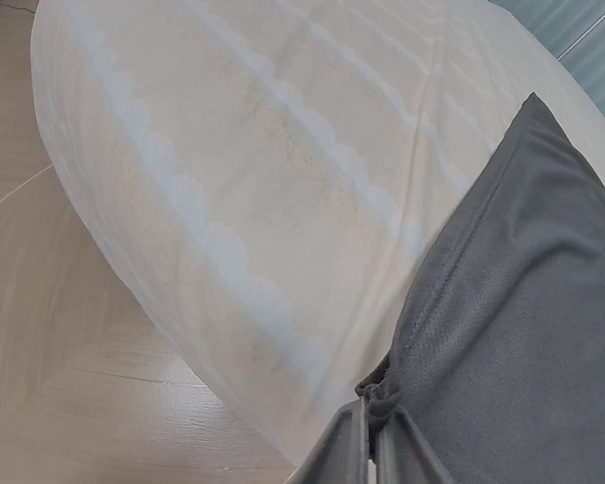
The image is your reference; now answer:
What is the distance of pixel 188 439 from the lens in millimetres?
410

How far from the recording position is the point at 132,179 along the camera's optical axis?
131 millimetres

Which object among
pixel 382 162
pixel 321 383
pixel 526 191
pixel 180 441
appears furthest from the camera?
pixel 180 441

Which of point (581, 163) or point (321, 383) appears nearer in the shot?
point (321, 383)

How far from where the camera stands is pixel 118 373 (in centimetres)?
42.5

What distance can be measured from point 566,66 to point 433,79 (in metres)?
1.462

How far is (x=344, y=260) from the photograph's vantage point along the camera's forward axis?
123 mm

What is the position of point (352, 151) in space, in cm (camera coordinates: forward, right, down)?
(15.0, 2.6, -5.0)

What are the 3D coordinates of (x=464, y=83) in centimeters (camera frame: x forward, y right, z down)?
(23.8, 15.8, -16.9)

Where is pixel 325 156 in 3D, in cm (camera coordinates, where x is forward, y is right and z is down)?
(14.4, 1.1, -4.4)

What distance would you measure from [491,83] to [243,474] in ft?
2.318

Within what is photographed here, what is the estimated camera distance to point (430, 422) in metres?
0.100

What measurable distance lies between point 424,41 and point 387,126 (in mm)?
190

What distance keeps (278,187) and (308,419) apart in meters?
0.105

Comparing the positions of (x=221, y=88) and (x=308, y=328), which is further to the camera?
(x=221, y=88)

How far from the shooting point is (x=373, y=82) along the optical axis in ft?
0.613

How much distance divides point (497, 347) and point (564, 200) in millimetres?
181

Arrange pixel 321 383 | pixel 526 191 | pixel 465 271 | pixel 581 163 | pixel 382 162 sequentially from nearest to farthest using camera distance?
1. pixel 321 383
2. pixel 465 271
3. pixel 382 162
4. pixel 526 191
5. pixel 581 163

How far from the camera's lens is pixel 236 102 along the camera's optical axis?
0.145 metres

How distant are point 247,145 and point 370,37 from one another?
18.3cm

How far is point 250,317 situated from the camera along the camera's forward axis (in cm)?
11.2

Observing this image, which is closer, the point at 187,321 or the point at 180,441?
the point at 187,321

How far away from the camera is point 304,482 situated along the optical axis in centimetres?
5.2
